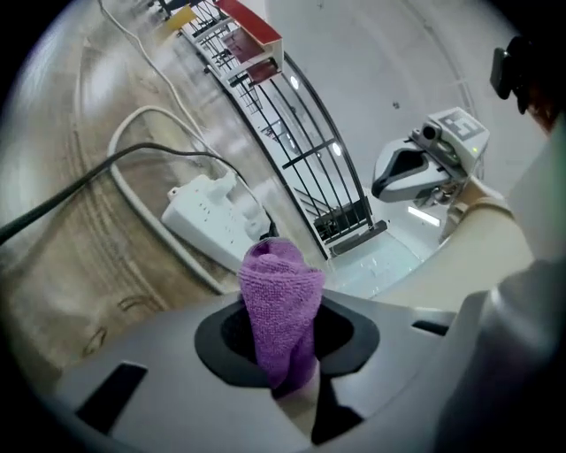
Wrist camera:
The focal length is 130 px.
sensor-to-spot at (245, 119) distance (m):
1.39
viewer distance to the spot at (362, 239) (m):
2.14
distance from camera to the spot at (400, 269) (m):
2.80
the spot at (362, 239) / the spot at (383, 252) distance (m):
2.23
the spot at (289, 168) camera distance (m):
1.83
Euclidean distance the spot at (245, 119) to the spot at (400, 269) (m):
4.63
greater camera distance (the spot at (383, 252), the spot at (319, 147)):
spot at (383, 252)
